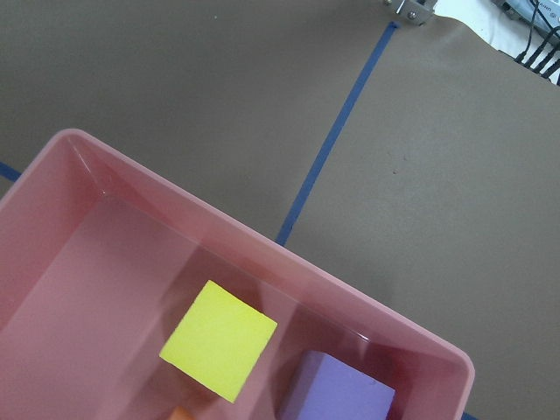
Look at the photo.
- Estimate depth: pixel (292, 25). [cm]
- 44.7 cm
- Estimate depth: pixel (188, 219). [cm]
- 31.5 cm
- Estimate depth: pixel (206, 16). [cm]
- 43.3 cm
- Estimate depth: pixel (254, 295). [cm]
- 36.1 cm
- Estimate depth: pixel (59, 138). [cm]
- 27.0 cm
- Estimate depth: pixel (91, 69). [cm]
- 39.7 cm
